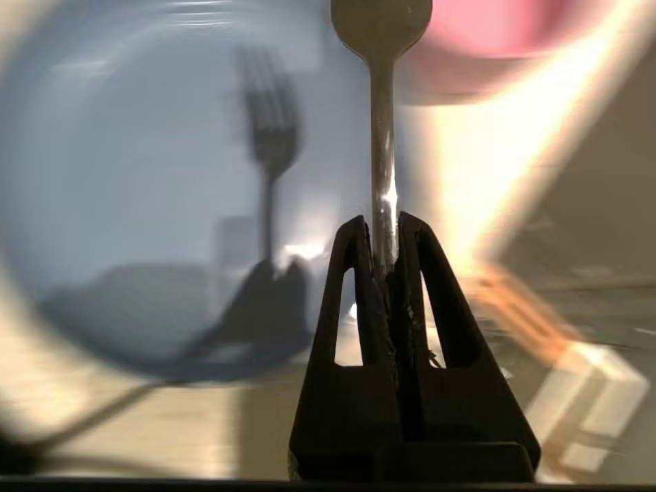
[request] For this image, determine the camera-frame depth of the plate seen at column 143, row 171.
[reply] 0.22 m.
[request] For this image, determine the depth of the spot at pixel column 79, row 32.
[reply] 0.22 m.
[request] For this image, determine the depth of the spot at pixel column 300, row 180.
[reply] 0.23 m.
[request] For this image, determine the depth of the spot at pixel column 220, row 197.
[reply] 0.22 m.
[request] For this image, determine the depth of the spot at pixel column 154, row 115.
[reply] 0.22 m.
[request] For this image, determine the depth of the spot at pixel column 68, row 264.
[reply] 0.21 m.
